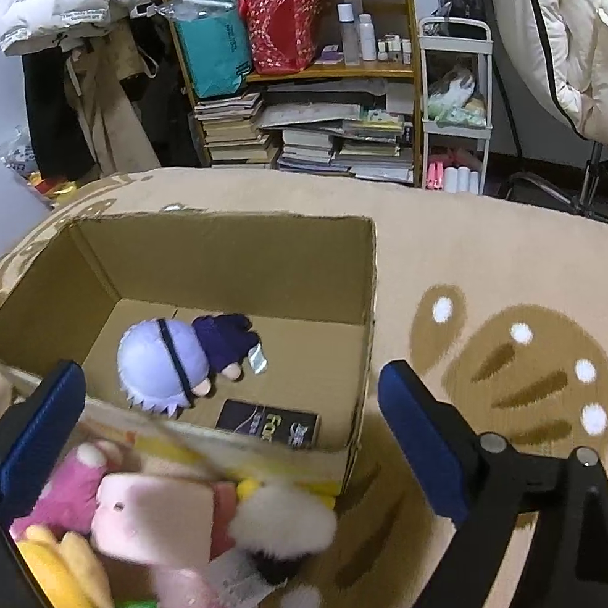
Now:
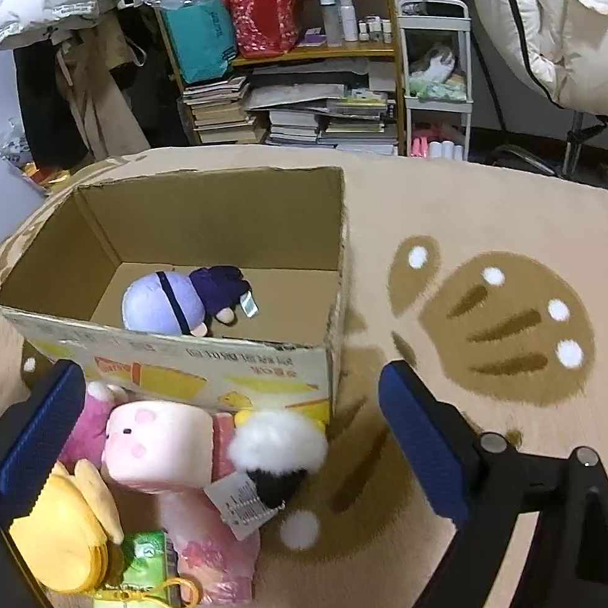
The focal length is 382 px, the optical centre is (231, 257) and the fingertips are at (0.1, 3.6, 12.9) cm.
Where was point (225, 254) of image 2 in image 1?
[234, 300]
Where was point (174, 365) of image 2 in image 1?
[172, 434]
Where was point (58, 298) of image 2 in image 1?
[48, 342]
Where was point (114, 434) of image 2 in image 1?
[105, 505]
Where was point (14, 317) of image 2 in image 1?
out of view
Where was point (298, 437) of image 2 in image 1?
[306, 518]
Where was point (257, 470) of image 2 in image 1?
[259, 552]
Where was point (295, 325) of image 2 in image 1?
[307, 389]
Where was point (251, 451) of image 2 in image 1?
[254, 529]
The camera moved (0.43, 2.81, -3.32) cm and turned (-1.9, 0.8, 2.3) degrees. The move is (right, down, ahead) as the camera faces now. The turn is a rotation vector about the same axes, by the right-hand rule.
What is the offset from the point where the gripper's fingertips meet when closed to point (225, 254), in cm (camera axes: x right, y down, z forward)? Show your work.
In image 1: (234, 300)
Lens distortion: small
Without the rotation = (234, 300) rotated by (1.9, -0.8, -2.3) degrees = (230, 287)
Parallax in y = 287 - 254 = 33 px
Pixels from centre = 287 - 257 = 30 px
Depth = (focal length * move down - pixels from centre * move ahead) / parallax = (382 * 2.81 - 30 * (-3.32)) / 33 = (1073.42 - (-99.6)) / 33 = 1173.02 / 33 = 35.5 cm
Right of the camera = (x - centre x) * depth / focal length = (225 - 231) * 35.5 / 382 = -0.6 cm
Down from the camera = (y - centre y) * depth / focal length = (254 - 257) * 35.5 / 382 = -0.3 cm
Offset = (right, down, depth) - fingertips = (-0.6, -0.3, 35.5) - (0.1, 3.6, 12.9) = (-0.7, -3.9, 22.6) cm
Between the fingers? no
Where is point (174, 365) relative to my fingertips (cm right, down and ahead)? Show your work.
In image 1: (172, 434)
Lens distortion: too large to triangulate
Depth by eye ~ 22.0 cm
Right of the camera ~ -3.4 cm
Down from the camera ~ 6.4 cm
Offset = (right, down, depth) - fingertips = (-3.4, 6.4, 22.0) - (0.1, 3.6, 12.9) = (-3.5, 2.8, 9.1) cm
Between the fingers? no
